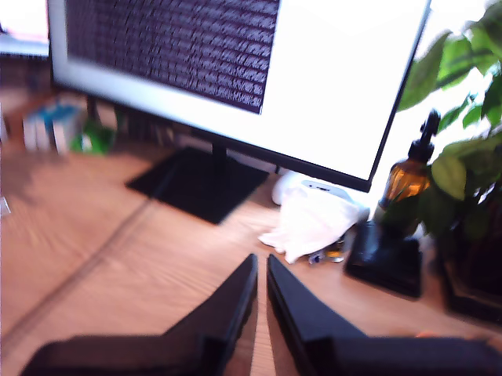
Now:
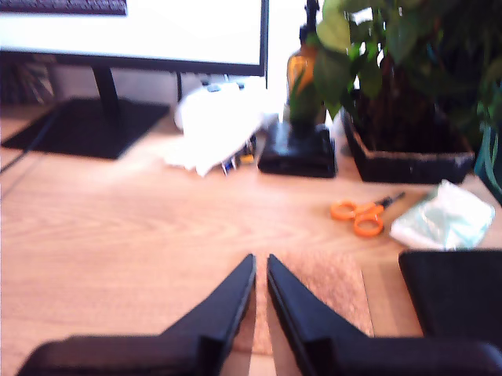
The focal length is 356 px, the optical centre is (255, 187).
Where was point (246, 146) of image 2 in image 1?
[335, 243]
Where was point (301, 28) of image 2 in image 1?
[413, 143]
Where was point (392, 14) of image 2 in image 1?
out of view
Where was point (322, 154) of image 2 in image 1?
[409, 273]
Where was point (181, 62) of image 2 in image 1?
[293, 159]
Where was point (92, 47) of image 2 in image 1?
[223, 131]
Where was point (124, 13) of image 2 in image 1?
[258, 112]
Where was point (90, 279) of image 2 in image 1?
hidden
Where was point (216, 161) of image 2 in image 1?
[305, 253]
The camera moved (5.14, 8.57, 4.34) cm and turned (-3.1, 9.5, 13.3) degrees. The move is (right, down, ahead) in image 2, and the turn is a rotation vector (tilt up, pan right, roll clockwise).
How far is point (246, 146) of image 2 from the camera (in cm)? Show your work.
In image 1: (335, 243)
Lens distortion: small
Corrected for the turn = (335, 243) rotated by (3.1, -9.5, -13.3) degrees = (283, 210)
Disparity in y = 210 - 146 = 64 px
Pixels from centre = 210 - 187 = 23 px
Depth = (focal length · move down - pixels from centre · move ahead) / disparity = (356 · 8.57 - 23 · 4.34) / 64 = (3050.92 - 99.82) / 64 = 2951.1 / 64 = 46.1 cm
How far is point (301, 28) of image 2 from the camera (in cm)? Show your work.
In image 1: (413, 143)
Lens distortion: small
Corrected for the turn = (413, 143) rotated by (3.1, -9.5, -13.3) degrees = (333, 99)
Disparity in y = 99 - 28 = 71 px
Pixels from centre = 99 - 187 = -88 px
Depth = (focal length · move down - pixels from centre · move ahead) / disparity = (356 · 8.57 - (-88) · 4.34) / 71 = (3050.92 - (-381.92)) / 71 = 3432.84 / 71 = 48.3 cm
